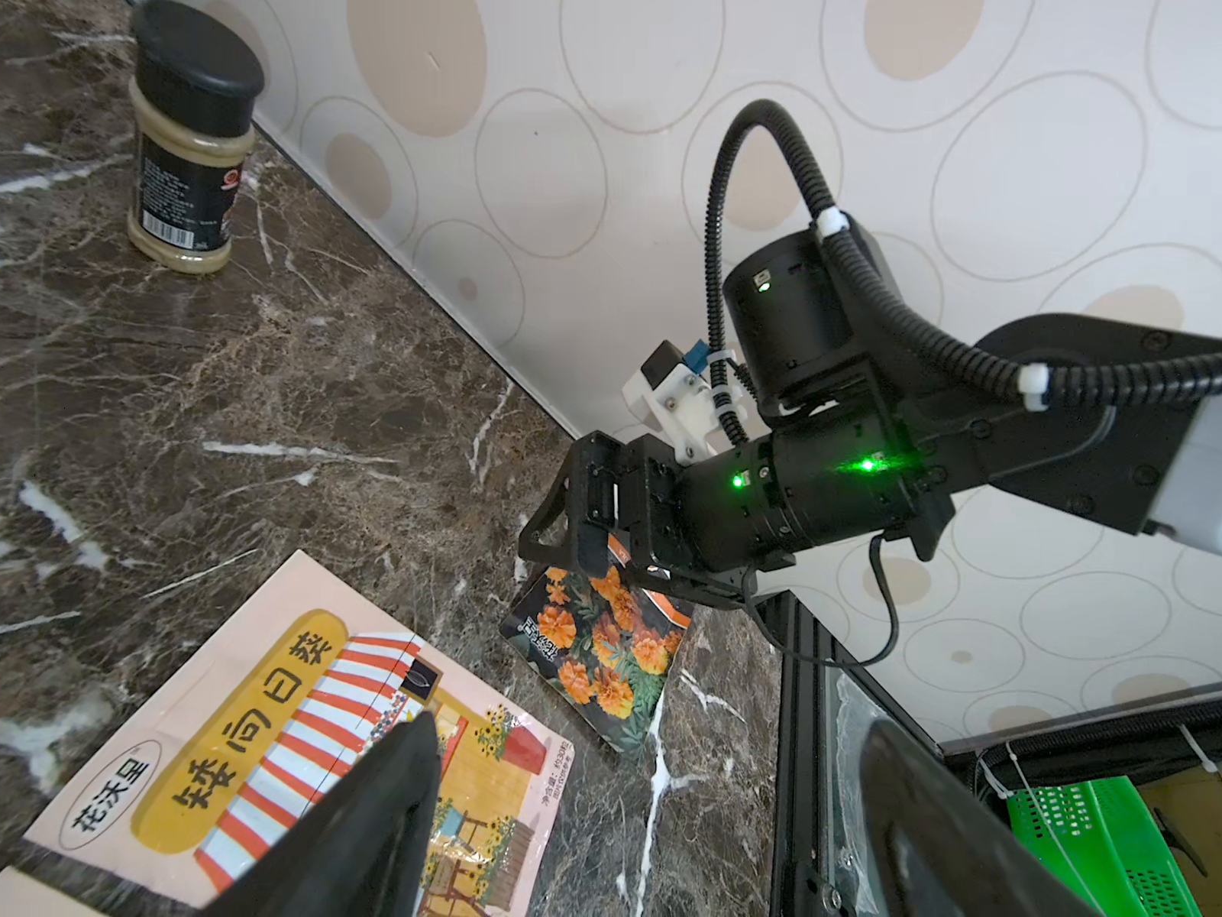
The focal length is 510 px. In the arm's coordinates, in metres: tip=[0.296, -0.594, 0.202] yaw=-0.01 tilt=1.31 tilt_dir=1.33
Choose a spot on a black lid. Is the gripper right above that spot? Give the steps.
Black lid: pixel (198, 71)
Spot straight below the gripper: (328, 866)
Error right in the image ≈ -0.166 m
Error up in the image ≈ 0.210 m
Image right, in the arm's axes = (cos(yaw), sin(yaw)) = (cos(-0.01), sin(-0.01)) = (1.000, -0.010)
Image up, in the arm's axes = (-sin(yaw), cos(yaw)) = (0.010, 1.000)
Move = error right × image right + error up × image up = -0.166 × (1.000, -0.010) + 0.210 × (0.010, 1.000) = (-0.164, 0.212) m
New position = tip + move = (0.296, -0.594) + (-0.164, 0.212) = (0.132, -0.382) m
Length of the move = √((-0.164)² + 0.212²) = 0.268 m
Lined up (within 0.02 m)? 0.268 ≥ 0.02, so no
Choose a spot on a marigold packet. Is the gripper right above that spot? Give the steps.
Marigold packet: pixel (596, 632)
Spot straight below the gripper: (328, 866)
Error right in the image ≈ 0.115 m
Error up in the image ≈ 0.123 m
Image right, in the arm's axes = (cos(yaw), sin(yaw)) = (cos(-0.01), sin(-0.01)) = (1.000, -0.010)
Image up, in the arm's axes = (-sin(yaw), cos(yaw)) = (0.010, 1.000)
Move = error right × image right + error up × image up = 0.115 × (1.000, -0.010) + 0.123 × (0.010, 1.000) = (0.116, 0.122) m
New position = tip + move = (0.296, -0.594) + (0.116, 0.122) = (0.412, -0.472) m
Length of the move = √(0.116² + 0.122²) = 0.168 m
Lined up (within 0.02 m)? 0.168 ≥ 0.02, so no
